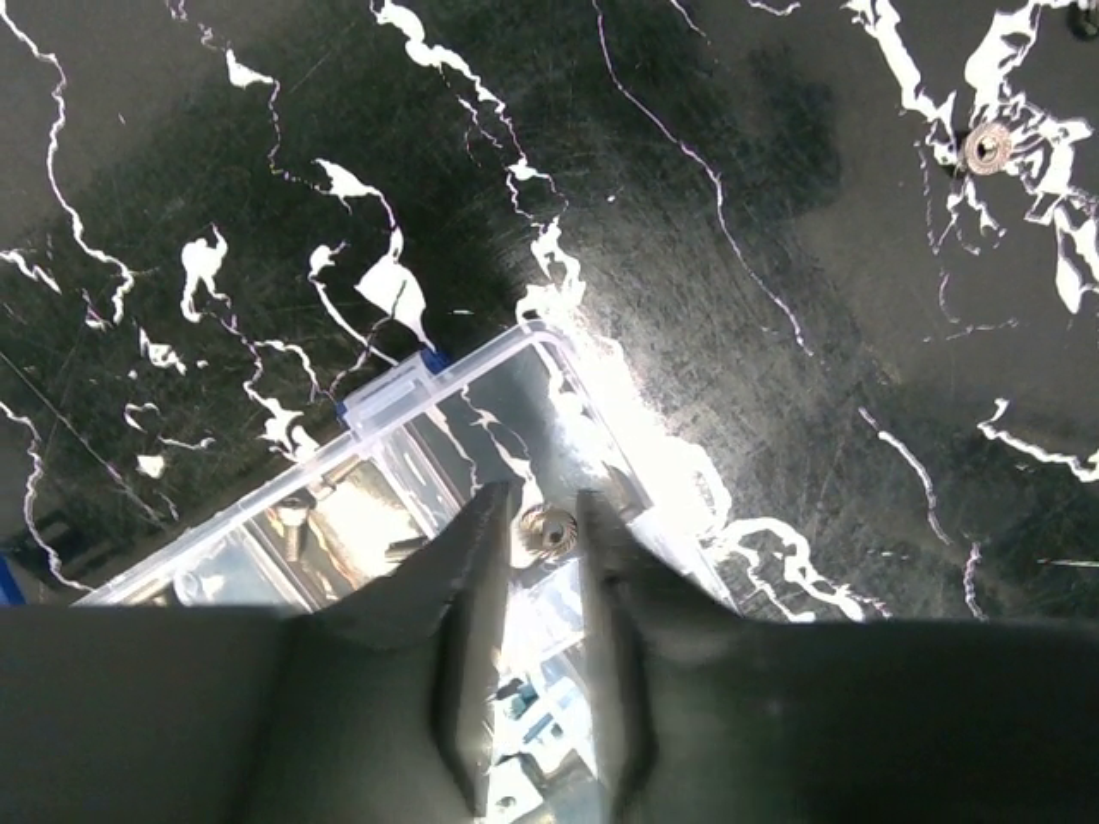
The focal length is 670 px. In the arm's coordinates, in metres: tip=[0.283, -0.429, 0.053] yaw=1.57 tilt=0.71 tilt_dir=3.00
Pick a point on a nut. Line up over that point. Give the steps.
Nut: pixel (546, 534)
Spot straight below the gripper: (528, 464)
Error right in the picture: about 0.005 m
Error up in the picture: about -0.020 m
Picture right, in the arm's axes = (cos(yaw), sin(yaw)) = (cos(1.57), sin(1.57)) = (0.001, 1.000)
Picture up, in the arm's axes = (-sin(yaw), cos(yaw)) = (-1.000, 0.001)
Move = error right * picture right + error up * picture up = 0.005 * (0.001, 1.000) + (-0.020) * (-1.000, 0.001) = (0.020, 0.005) m
New position = tip + move = (0.283, -0.429) + (0.020, 0.005) = (0.303, -0.424) m
Distance to move = sqrt(0.020^2 + 0.005^2) = 0.021 m
Lined up before moving (within 0.02 m)? 0.021 >= 0.02, so no
